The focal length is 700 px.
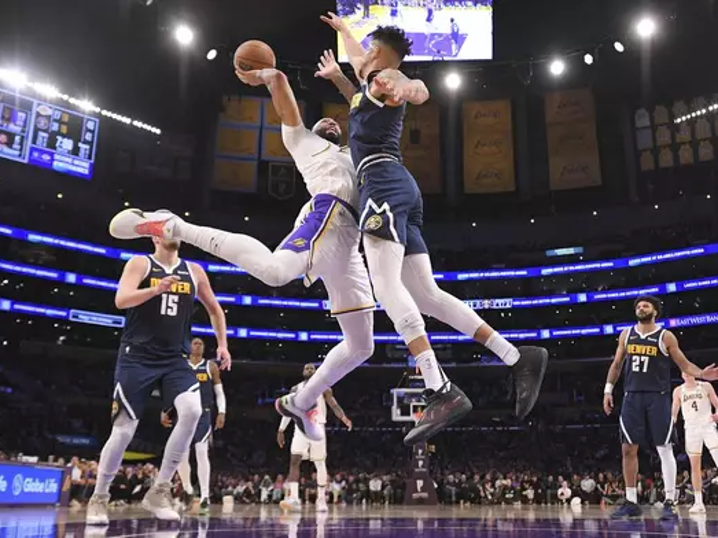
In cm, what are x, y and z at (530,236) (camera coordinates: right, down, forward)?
(1007, -189, 4096)

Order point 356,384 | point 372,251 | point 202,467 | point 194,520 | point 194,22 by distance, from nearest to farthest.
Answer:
point 372,251, point 194,520, point 202,467, point 194,22, point 356,384

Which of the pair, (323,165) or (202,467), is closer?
(323,165)

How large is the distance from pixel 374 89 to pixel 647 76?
32642 mm

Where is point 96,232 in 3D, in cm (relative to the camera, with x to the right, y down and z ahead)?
(-1334, -185, 3632)

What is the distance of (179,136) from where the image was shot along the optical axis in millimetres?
36936

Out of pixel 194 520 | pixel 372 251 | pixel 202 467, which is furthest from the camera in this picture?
pixel 202 467

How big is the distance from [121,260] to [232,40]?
42.5 feet

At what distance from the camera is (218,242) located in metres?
4.71

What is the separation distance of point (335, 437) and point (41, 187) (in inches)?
770

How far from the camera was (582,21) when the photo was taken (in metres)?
30.2

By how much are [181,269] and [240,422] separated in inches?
1257

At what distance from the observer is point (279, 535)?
15.6 ft

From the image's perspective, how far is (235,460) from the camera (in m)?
34.1

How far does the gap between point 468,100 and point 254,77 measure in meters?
32.1

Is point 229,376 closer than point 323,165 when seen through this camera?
No

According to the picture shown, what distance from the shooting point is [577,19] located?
30193mm

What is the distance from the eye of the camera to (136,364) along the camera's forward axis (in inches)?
246

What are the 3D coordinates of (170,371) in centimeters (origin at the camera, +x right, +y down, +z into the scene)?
(-167, 91, 632)

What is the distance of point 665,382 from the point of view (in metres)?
8.66

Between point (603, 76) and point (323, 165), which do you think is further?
point (603, 76)

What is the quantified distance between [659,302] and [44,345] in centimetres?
3329

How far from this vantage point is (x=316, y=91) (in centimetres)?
3610
